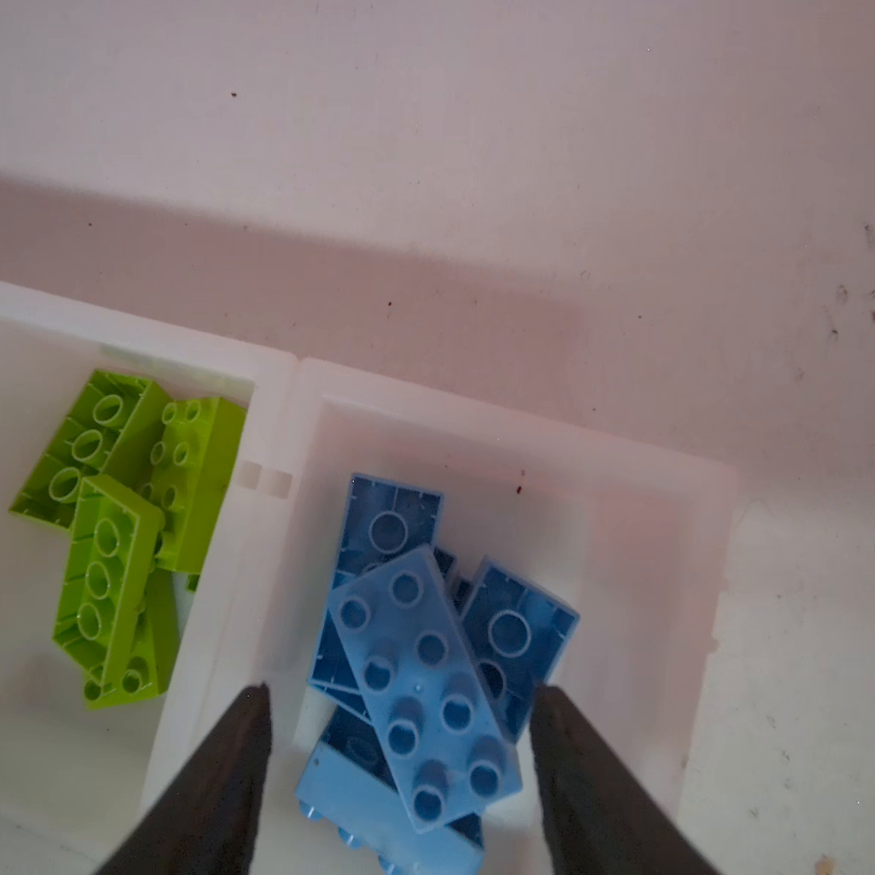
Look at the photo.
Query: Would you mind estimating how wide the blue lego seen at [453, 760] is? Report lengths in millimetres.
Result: approx. 32mm
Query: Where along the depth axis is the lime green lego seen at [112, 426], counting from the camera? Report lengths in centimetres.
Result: approx. 20.2cm
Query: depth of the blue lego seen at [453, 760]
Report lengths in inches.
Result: approx. 5.1in
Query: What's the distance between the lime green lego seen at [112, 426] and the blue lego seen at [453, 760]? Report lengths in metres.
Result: approx. 0.172m
